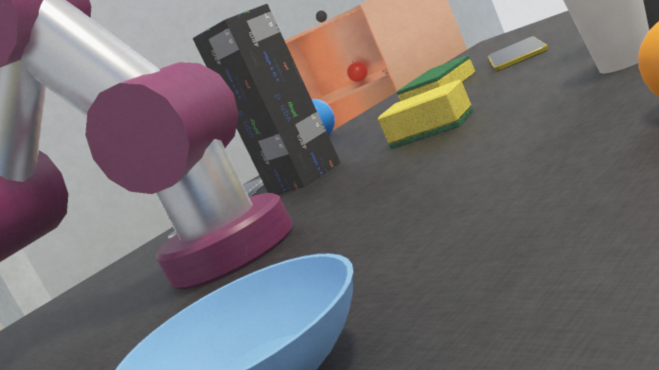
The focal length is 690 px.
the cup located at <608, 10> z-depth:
62.9 centimetres
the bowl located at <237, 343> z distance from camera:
39.3 centimetres
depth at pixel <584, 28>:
65.2 centimetres
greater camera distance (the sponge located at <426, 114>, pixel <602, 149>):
The sponge located at <426, 114>
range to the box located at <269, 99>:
77.1 centimetres
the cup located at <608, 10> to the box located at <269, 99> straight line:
35.8 centimetres
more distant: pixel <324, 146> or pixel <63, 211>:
Pixel <324, 146>
